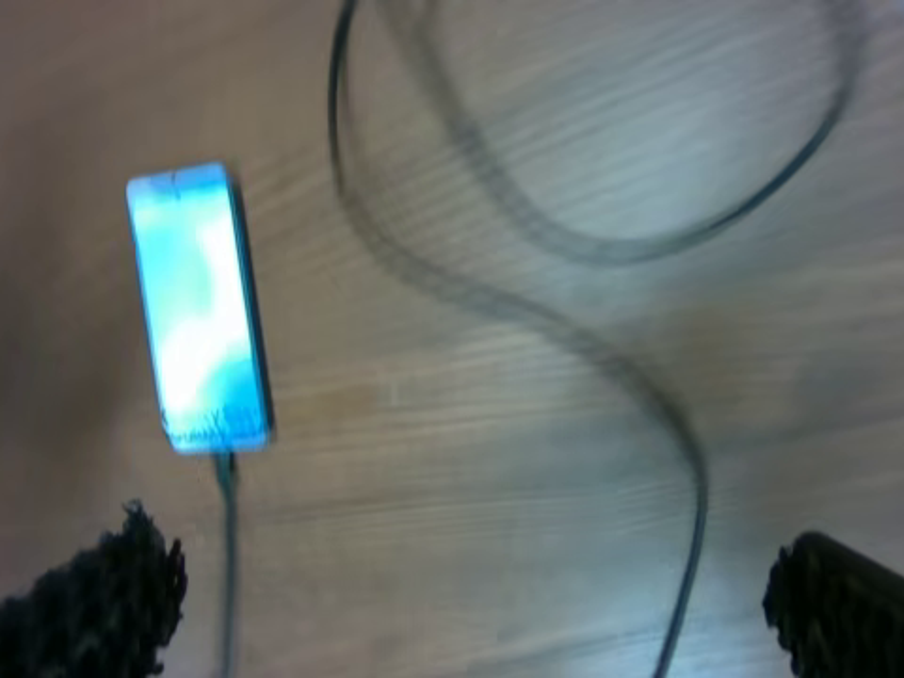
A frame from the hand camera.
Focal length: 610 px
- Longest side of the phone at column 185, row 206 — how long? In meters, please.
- ~0.174 meters
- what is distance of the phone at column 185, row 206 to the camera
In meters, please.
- ~0.356 meters
